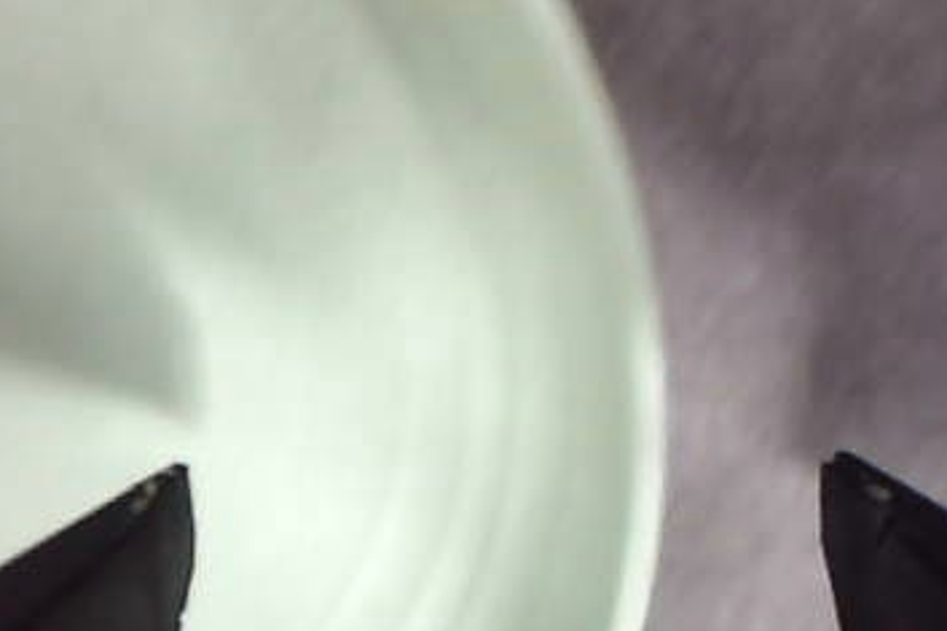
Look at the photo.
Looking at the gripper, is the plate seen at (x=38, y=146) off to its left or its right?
left
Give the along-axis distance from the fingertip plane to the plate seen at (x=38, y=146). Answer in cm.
2.8
